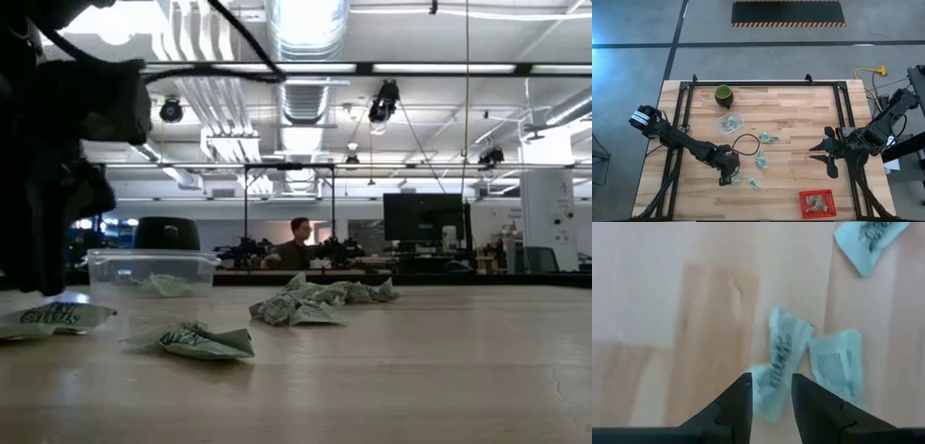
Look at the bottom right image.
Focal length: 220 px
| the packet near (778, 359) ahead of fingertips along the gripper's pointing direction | 1.9 centimetres |
